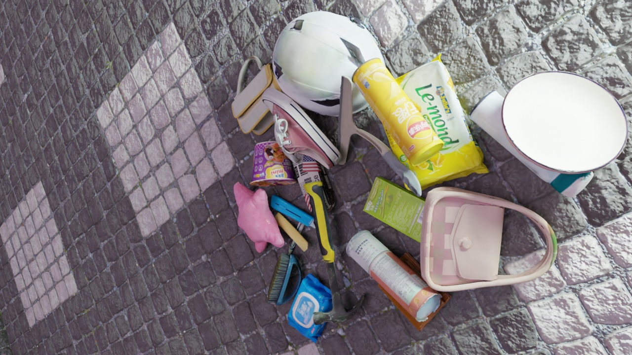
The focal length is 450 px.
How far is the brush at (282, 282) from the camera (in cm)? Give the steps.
Opposite edges: (293, 254), (277, 305)
Real size across the view ≈ 13.3 cm
Size in the image = sqrt((293 - 277)^2 + (305 - 254)^2) = 53 px
Depth = focal length * real size / size in the image = 450 * 13.3 / 53 = 112.9 cm
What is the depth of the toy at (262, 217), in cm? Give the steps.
Opposite edges: (237, 182), (263, 251)
Real size across the view ≈ 18.8 cm
Size in the image = sqrt((263 - 237)^2 + (251 - 182)^2) = 74 px
Depth = focal length * real size / size in the image = 450 * 18.8 / 74 = 114.3 cm
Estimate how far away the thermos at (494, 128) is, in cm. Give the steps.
Opposite edges: (479, 100), (584, 188)
Real size across the view ≈ 24.1 cm
Size in the image = sqrt((584 - 479)^2 + (188 - 100)^2) = 137 px
Depth = focal length * real size / size in the image = 450 * 24.1 / 137 = 79.2 cm
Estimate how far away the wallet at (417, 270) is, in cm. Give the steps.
Opposite edges: (400, 257), (446, 304)
Real size across the view ≈ 13.8 cm
Size in the image = sqrt((446 - 400)^2 + (304 - 257)^2) = 66 px
Depth = focal length * real size / size in the image = 450 * 13.8 / 66 = 94.1 cm
